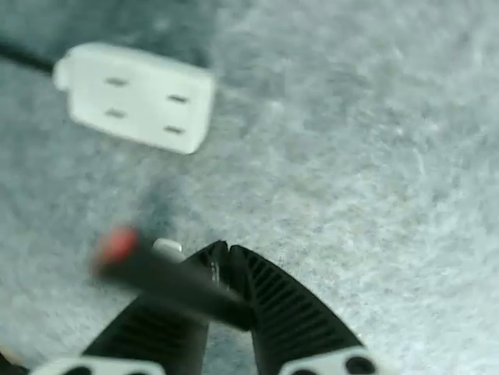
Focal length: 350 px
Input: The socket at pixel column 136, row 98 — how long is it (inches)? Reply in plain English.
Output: The maximum extent of the socket at pixel column 136, row 98 is roughly 2.3 in.
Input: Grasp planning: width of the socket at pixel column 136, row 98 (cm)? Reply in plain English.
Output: The socket at pixel column 136, row 98 is approximately 3.3 cm in width.
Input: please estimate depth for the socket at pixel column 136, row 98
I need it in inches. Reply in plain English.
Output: The estimated depth of the socket at pixel column 136, row 98 from the camera is 4.9 in.
